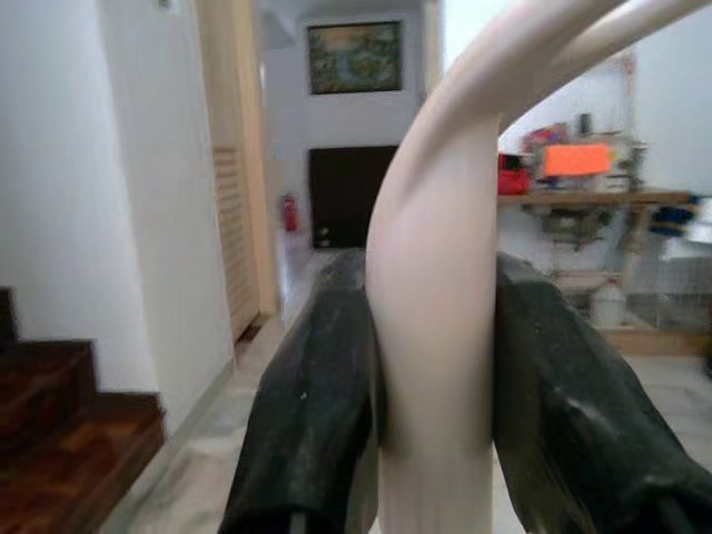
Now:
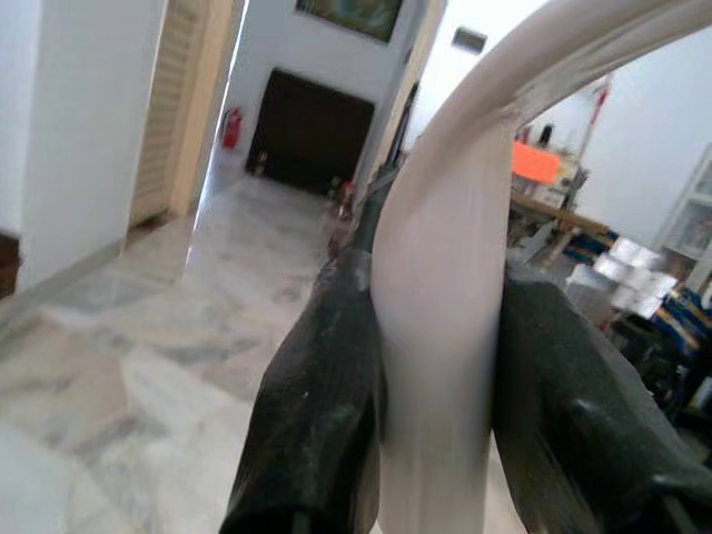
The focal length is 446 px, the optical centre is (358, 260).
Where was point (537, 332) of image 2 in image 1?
on the gripper
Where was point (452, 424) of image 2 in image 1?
moved
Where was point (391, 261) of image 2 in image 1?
moved
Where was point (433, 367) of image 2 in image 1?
moved
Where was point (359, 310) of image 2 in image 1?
on the gripper
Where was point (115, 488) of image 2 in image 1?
out of view
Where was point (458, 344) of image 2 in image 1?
moved
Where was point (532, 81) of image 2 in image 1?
on the gripper
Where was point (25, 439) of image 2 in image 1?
out of view
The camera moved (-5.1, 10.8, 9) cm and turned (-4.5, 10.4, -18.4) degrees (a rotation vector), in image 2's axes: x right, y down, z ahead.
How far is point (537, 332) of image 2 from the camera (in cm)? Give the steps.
Match in image 1: it moves with the camera, so can't triangulate
Depth by eye ≈ 6.3 cm
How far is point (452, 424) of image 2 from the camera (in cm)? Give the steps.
Match in image 1: it moved, so can't triangulate
Depth by eye ≈ 7.5 cm
